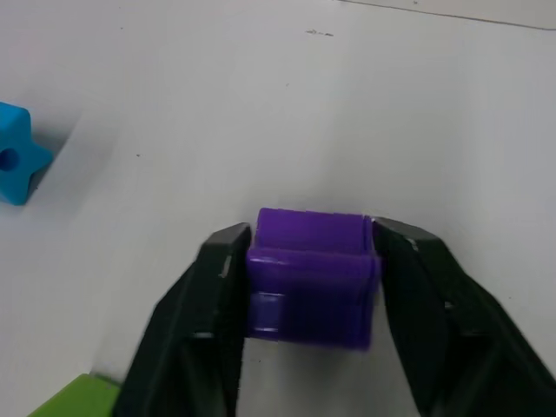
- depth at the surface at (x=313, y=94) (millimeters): 137
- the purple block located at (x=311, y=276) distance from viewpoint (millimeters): 76
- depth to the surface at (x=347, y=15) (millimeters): 159
